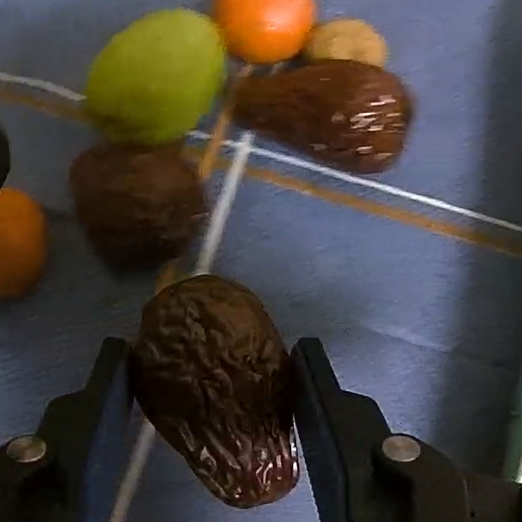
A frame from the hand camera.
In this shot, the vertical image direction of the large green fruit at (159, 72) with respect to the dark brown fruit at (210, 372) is up.
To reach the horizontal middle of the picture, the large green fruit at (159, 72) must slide right.
